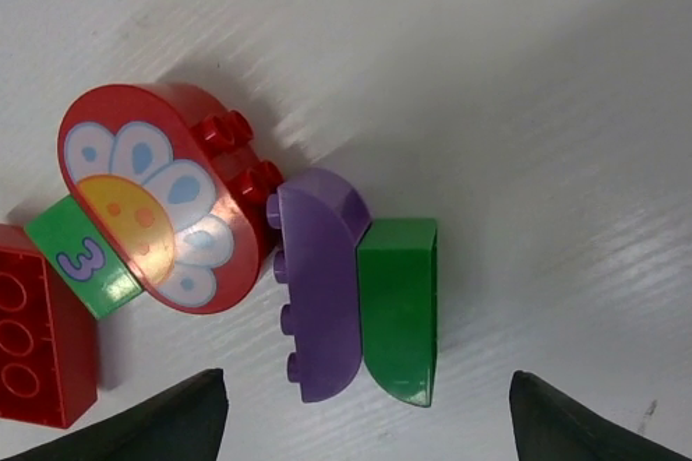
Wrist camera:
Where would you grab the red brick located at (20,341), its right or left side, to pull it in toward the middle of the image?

right

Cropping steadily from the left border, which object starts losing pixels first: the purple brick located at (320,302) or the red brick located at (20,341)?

the red brick

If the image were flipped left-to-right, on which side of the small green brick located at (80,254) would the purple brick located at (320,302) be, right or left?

left

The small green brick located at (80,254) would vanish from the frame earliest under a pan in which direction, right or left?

right

